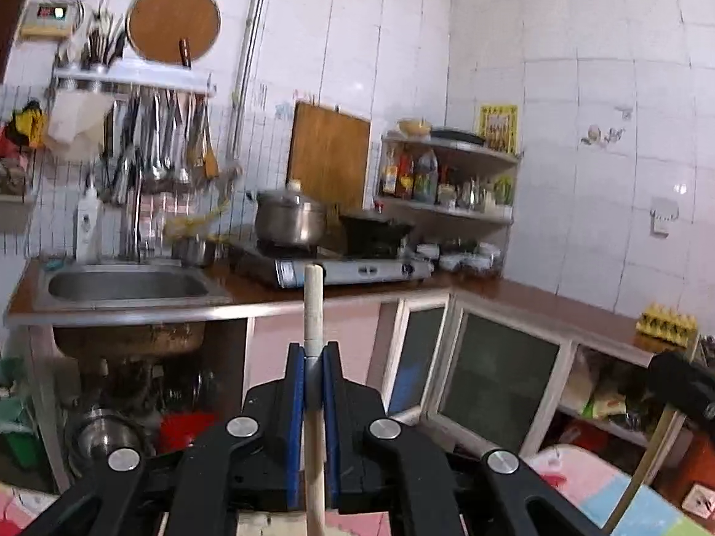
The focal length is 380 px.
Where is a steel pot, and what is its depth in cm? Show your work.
Position in the image: (290, 218)
Endpoints: (255, 222), (325, 211)
Apparent span = √((325 − 255)² + (222 − 211)²) = 71 px
Actual span ≈ 23.2 cm
Depth = focal length × actual span / apparent span = 380 × 23.2 / 71 = 124.2 cm
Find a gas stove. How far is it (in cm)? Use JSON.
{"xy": [273, 265], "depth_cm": 109.0}
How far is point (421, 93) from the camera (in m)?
1.978
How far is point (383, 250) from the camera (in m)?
1.439
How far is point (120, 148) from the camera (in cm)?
112.9
